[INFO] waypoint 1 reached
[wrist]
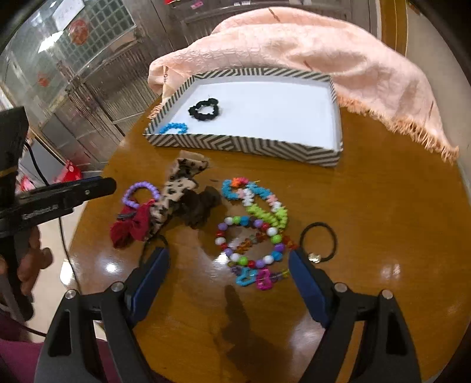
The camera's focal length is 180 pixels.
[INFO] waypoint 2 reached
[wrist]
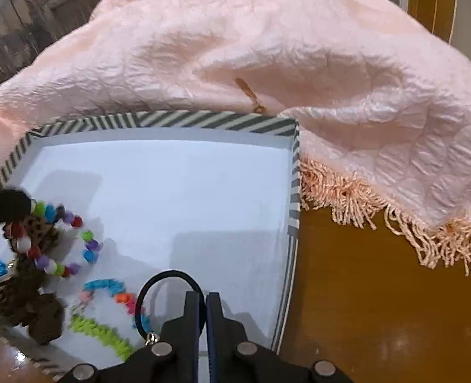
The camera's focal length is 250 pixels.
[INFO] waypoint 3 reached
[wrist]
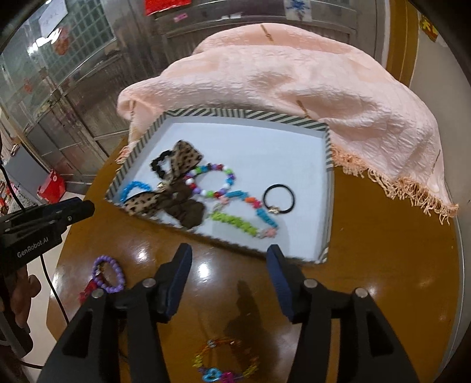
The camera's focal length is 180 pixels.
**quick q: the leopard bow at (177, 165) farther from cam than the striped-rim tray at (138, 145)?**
no

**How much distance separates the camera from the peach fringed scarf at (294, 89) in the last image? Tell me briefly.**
I'd estimate 25.6 cm.

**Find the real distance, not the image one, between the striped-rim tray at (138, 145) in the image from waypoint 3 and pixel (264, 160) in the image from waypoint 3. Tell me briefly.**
~23.5 cm

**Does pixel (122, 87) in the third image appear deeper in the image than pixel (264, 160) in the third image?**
yes

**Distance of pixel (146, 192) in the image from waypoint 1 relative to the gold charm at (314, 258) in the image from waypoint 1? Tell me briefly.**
About 25.8 cm, straight-line.

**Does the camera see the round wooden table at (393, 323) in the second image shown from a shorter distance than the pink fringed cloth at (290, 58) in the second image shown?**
yes

